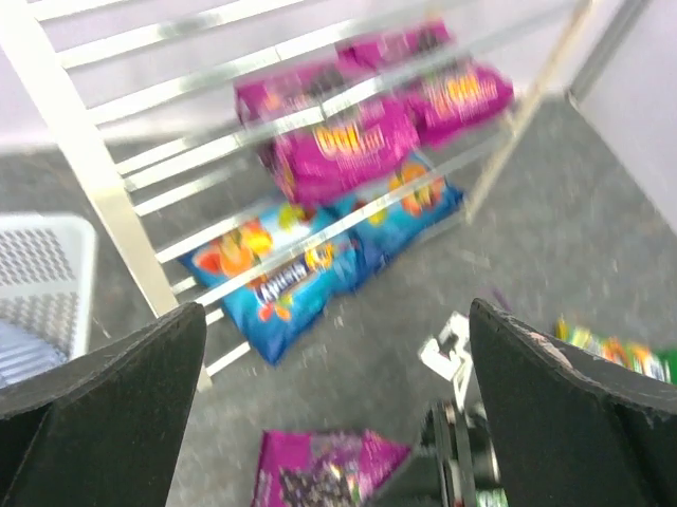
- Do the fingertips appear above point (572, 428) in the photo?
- Yes.
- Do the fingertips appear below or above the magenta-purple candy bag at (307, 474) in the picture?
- The fingertips appear above the magenta-purple candy bag at (307, 474) in the picture.
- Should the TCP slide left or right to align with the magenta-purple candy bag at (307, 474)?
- For the magenta-purple candy bag at (307, 474), it's left.
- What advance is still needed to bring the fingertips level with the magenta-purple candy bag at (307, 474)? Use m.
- 0.030 meters more.
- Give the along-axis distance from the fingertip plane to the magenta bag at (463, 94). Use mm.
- Roughly 350 millimeters.
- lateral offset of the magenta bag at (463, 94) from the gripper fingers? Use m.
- 0.131 meters to the right, more or less.
